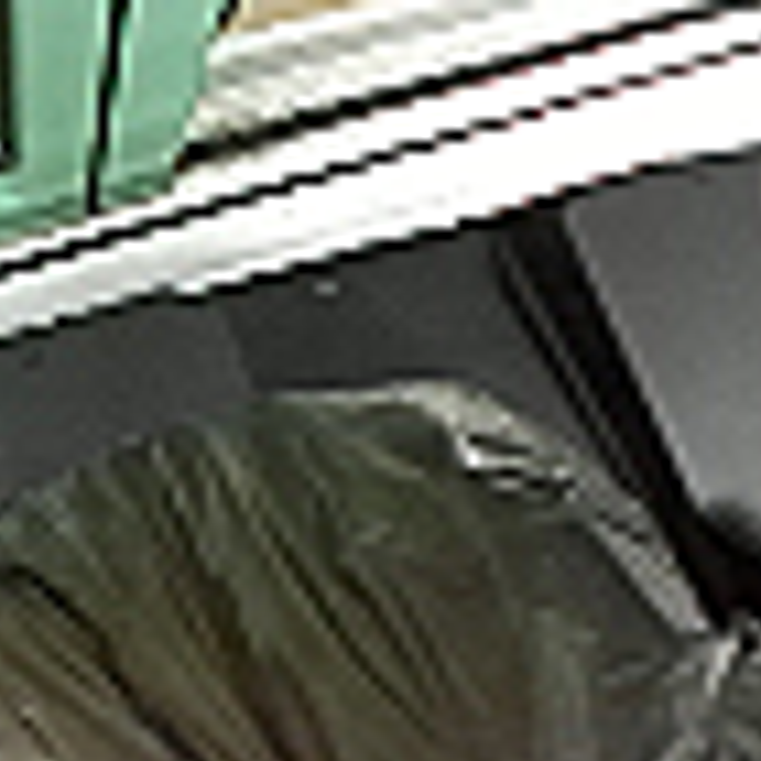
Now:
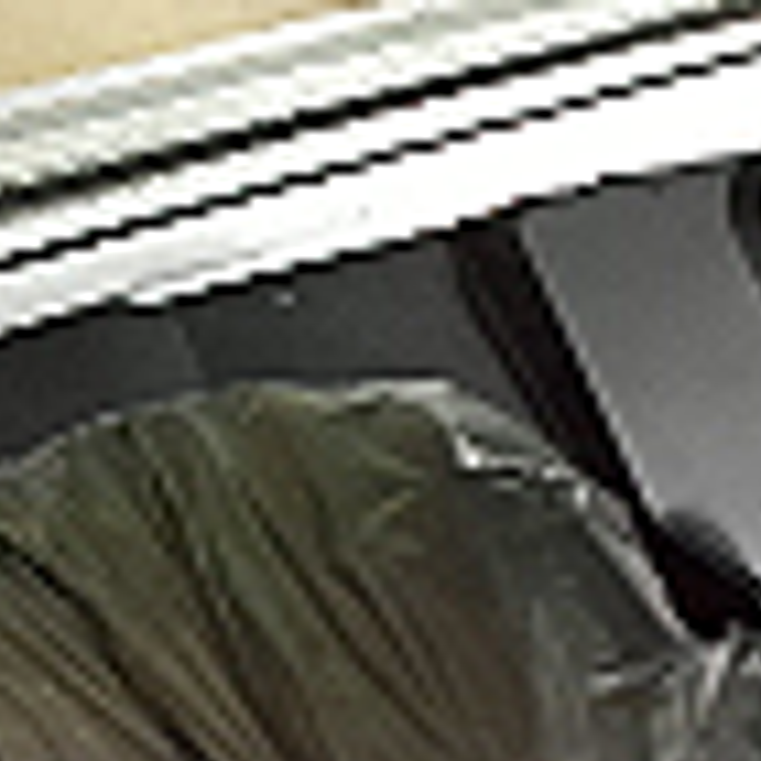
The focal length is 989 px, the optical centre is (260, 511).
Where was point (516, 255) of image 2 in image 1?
[559, 243]
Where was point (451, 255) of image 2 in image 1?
[492, 244]
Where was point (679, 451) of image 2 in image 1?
[722, 440]
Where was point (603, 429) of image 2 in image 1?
[647, 418]
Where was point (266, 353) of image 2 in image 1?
[308, 343]
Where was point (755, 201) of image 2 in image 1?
out of view
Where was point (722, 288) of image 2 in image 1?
out of view
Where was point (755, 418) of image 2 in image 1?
out of view
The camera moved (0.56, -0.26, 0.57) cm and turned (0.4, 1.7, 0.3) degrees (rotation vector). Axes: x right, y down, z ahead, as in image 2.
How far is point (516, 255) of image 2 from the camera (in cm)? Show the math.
Match in image 1: (559, 243)
Lens distortion: small
Without the rotation = (559, 243) rotated by (-0.4, -1.7, -0.3) degrees = (525, 251)
Shift in x = 525 − 516 = 9 px, too small to triangulate
Depth ≈ 52.0 cm
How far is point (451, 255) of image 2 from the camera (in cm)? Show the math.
Match in image 1: (492, 244)
Lens distortion: small
Without the rotation = (492, 244) rotated by (-0.4, -1.7, -0.3) degrees = (459, 252)
Shift in x = 459 − 451 = 8 px, too small to triangulate
Depth ≈ 54.2 cm
